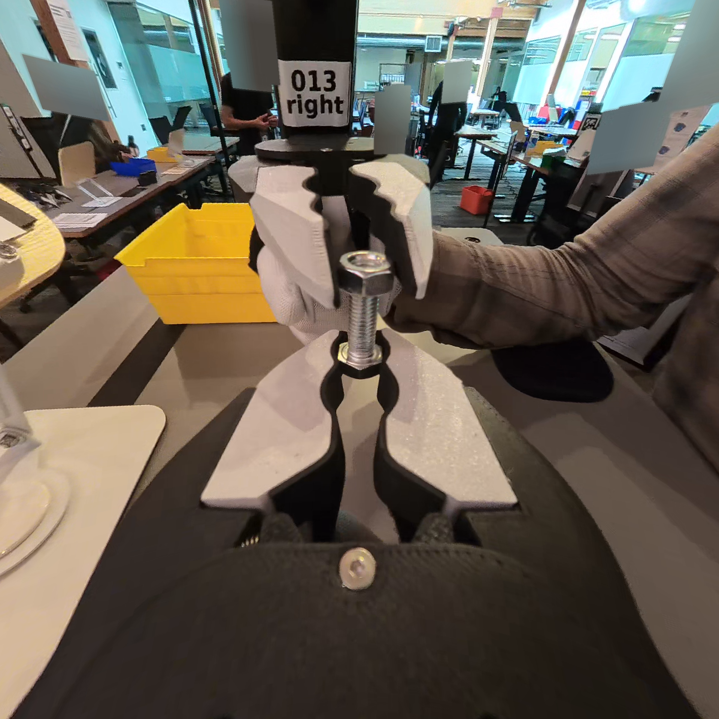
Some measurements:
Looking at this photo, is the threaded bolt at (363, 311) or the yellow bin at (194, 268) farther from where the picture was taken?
the yellow bin
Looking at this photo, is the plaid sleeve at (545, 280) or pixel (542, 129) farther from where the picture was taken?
pixel (542, 129)
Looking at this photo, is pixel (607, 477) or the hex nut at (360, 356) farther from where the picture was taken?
pixel (607, 477)
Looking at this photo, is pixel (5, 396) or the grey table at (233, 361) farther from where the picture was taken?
the grey table at (233, 361)
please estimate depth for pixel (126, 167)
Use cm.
262.4cm
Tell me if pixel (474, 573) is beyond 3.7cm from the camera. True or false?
true
